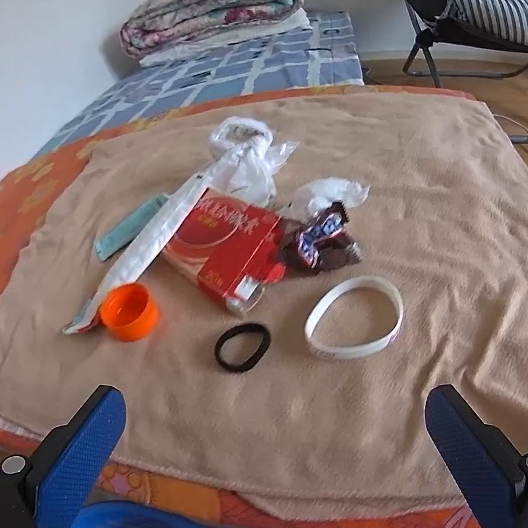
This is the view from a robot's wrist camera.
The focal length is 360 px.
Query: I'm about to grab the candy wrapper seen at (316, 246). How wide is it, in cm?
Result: 5.5
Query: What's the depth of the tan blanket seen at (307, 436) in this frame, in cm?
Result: 20.9
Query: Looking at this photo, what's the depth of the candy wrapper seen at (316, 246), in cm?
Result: 27.2
